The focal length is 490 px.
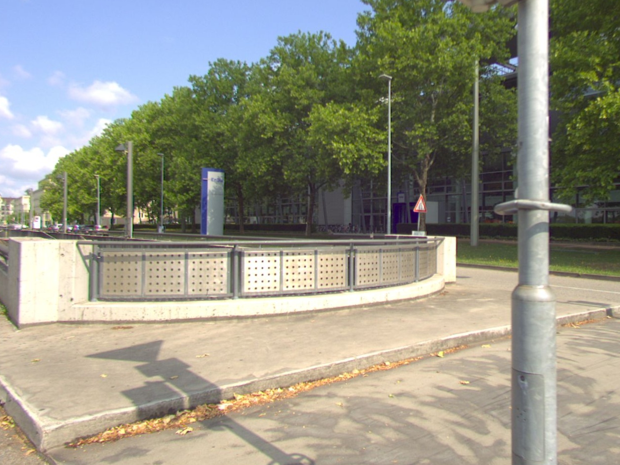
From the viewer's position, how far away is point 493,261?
7837 millimetres

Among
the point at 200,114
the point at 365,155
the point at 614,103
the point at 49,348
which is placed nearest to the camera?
the point at 49,348

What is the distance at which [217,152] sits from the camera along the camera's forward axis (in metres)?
46.7

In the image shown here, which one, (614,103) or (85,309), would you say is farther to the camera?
(614,103)

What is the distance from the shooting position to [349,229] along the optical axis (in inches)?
2676

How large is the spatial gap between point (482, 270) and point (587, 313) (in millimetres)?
2155

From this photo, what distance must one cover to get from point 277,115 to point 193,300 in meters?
31.4

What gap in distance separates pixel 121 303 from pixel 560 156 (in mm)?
21572

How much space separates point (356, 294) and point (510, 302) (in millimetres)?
3741

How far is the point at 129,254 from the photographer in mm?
33643

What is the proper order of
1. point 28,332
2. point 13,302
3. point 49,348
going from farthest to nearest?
point 13,302 > point 28,332 > point 49,348

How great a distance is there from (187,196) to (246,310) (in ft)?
147

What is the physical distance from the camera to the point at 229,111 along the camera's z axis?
48113mm

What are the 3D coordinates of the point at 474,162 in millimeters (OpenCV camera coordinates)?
(12339, -5097, 35806)

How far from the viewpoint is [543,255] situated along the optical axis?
22.0 m

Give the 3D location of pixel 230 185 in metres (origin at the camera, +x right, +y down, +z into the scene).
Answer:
(-6.70, -3.98, 43.34)

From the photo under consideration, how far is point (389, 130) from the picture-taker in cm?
2524

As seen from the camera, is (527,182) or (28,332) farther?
(527,182)

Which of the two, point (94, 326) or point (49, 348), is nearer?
point (94, 326)

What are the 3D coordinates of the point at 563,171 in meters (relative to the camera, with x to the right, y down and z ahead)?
(10.93, -2.54, 20.19)

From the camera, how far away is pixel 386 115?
25.6 meters

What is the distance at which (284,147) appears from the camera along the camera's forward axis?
36728 mm

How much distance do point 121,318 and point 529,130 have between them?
2700 centimetres
